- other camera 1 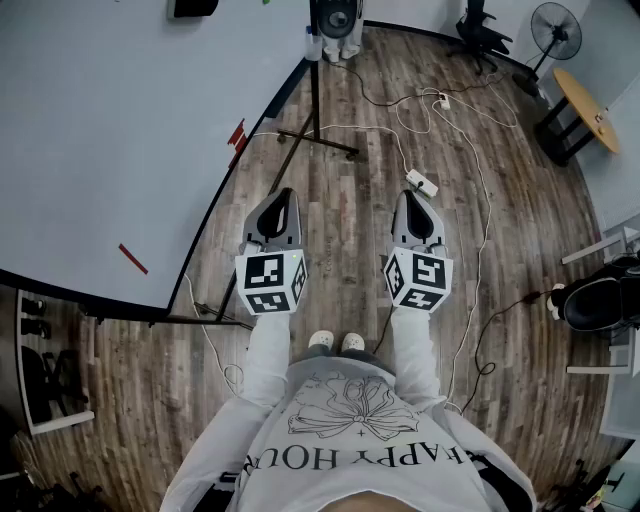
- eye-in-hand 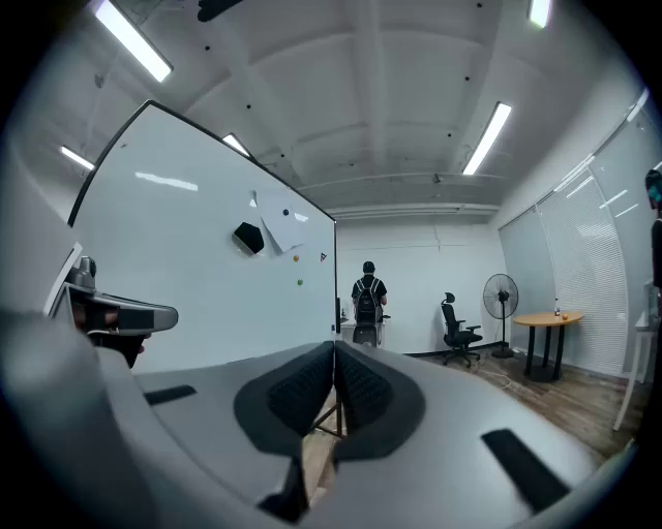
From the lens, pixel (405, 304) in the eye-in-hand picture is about 9ft away.
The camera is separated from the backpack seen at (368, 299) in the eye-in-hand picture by 7ft.
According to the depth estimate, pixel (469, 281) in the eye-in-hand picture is 8ft from the camera.
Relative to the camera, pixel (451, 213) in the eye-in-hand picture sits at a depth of 9ft.
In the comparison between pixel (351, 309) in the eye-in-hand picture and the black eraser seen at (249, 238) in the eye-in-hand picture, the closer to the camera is the black eraser seen at (249, 238) in the eye-in-hand picture.
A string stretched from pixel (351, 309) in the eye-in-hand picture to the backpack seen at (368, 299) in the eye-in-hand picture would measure 4ft.
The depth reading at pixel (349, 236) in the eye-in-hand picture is 11ft.
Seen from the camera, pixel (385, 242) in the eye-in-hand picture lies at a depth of 11ft.
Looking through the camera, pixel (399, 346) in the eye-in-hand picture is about 9ft away.
